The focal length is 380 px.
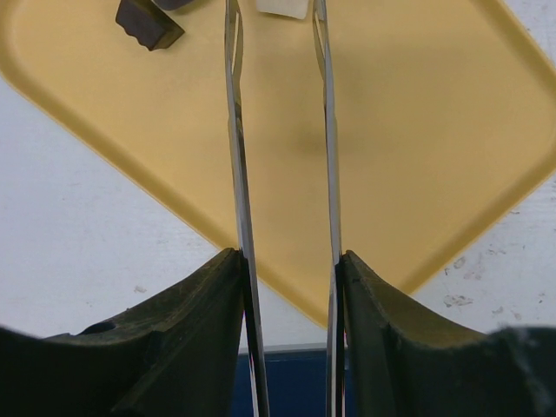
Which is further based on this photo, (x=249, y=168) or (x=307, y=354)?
(x=307, y=354)

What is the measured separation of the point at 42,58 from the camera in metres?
0.234

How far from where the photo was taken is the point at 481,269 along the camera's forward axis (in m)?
0.266

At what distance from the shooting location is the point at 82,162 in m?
0.255

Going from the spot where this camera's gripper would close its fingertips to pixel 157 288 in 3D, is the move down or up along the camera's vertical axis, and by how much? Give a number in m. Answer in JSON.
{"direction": "down", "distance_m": 0.041}

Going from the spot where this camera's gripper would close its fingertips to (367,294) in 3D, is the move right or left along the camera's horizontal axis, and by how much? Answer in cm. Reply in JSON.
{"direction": "right", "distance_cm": 1.7}

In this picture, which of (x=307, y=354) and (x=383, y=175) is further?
(x=307, y=354)

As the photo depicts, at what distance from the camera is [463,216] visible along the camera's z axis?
9.85 inches

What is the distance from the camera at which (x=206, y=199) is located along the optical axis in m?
0.258

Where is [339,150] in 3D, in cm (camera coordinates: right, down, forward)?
(4.0, -3.7, 24.1)

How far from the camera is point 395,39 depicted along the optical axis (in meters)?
0.217

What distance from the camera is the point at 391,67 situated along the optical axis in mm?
222

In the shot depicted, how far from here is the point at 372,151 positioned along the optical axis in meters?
0.240

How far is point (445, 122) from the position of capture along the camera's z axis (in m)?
0.231

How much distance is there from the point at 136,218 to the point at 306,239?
0.388 ft

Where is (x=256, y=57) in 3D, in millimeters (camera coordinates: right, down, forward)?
(-12, -90, 226)

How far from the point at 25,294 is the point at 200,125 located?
0.622 feet

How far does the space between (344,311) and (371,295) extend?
3.1 cm

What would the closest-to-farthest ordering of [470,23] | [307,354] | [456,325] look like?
[456,325] < [470,23] < [307,354]

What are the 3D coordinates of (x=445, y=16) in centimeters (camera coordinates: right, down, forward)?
(9.7, -11.1, 21.1)

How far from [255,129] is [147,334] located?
0.616 ft

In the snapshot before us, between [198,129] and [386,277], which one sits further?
[386,277]

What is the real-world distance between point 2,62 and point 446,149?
0.275 metres

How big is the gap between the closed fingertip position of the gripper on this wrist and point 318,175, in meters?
0.109

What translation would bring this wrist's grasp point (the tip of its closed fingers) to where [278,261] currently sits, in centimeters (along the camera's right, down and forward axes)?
(-0.4, 1.9, 12.1)

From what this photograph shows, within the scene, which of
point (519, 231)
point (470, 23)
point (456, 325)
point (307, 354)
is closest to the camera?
point (456, 325)

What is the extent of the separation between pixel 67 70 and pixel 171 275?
0.488ft
